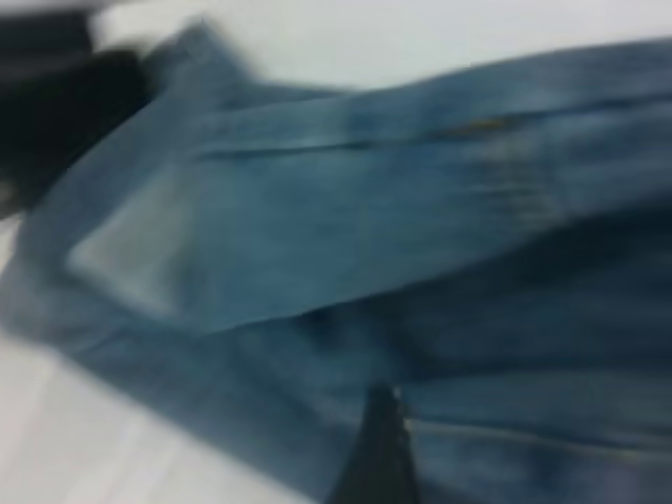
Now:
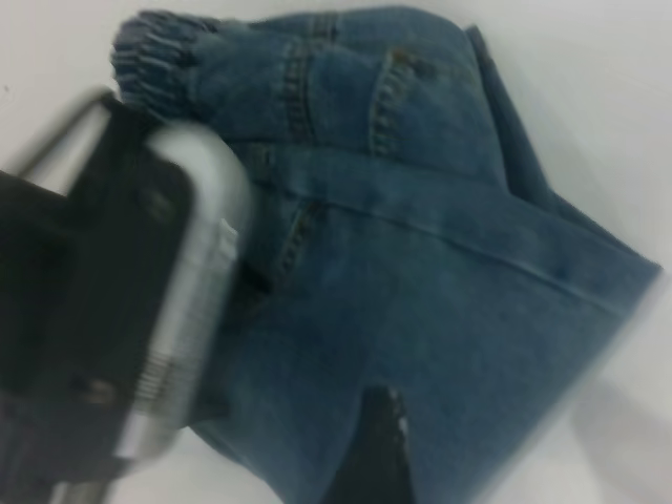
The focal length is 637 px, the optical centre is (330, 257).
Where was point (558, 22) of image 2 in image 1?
[406, 67]
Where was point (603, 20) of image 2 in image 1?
[442, 56]
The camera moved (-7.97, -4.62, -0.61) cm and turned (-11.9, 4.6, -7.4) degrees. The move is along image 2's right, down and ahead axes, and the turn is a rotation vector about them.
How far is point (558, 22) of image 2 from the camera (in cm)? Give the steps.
Match in image 1: (406, 67)
Lens distortion: small
Corrected for the turn = (406, 67) rotated by (11.9, -4.6, 7.4) degrees = (394, -77)
Parallax in x = 394 - 558 = -164 px
Pixels from centre = 394 - 330 = 64 px
Depth = (focal length * move right - pixels from centre * move ahead) / parallax = (637 * (-7.97) - 64 * (-0.61)) / (-164) = (-5076.89 - (-39.04)) / (-164) = -5037.85 / (-164) = 30.7 cm
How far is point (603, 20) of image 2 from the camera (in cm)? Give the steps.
Match in image 1: (442, 56)
Lens distortion: small
Corrected for the turn = (442, 56) rotated by (11.9, -4.6, 7.4) degrees = (433, -83)
Parallax in x = 433 - 603 = -170 px
Pixels from centre = 433 - 330 = 103 px
Depth = (focal length * move right - pixels from centre * move ahead) / parallax = (637 * (-7.97) - 103 * (-0.61)) / (-170) = (-5076.89 - (-62.83)) / (-170) = -5014.06 / (-170) = 29.5 cm
